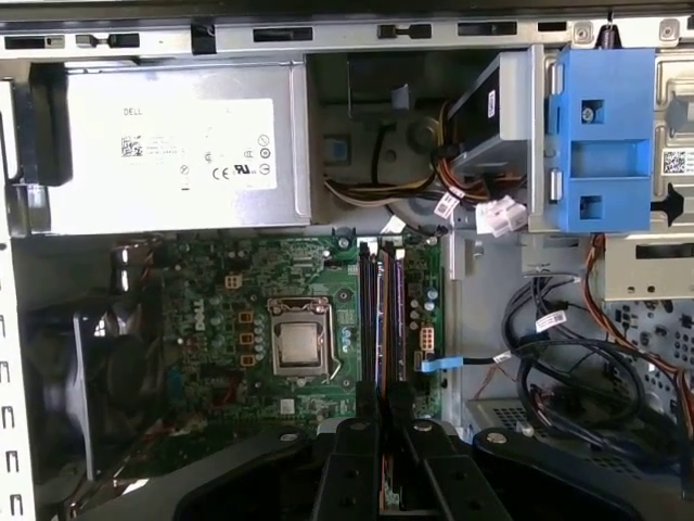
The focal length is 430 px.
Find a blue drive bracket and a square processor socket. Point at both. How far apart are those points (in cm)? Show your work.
Blue drive bracket: pixel (601, 109), depth ≈ 19.4 cm
Square processor socket: pixel (299, 320), depth ≈ 35.4 cm
Gap in the image plane ≈ 19.4 cm
Depth gap = 35.4 - 19.4 = 16.0 cm
Distance = √(gap in the image plane² + depth gap²) = √(19.4² + 16.0²) = 25.1 cm
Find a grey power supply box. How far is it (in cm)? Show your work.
Location: (193, 145)
Edges: (69, 150), (308, 143)
Span in the image = √((308 - 69)² + (150 - 143)²) = 239 px
Physical span ≈ 11.6 cm
Depth = focal length · physical span / span in the image = 430 · 11.6 / 239 = 20.9 cm
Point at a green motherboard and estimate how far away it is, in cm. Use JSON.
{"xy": [264, 325], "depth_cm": 35.8}
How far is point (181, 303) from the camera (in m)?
0.36
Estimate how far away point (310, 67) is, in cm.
21.2
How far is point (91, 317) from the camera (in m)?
0.23
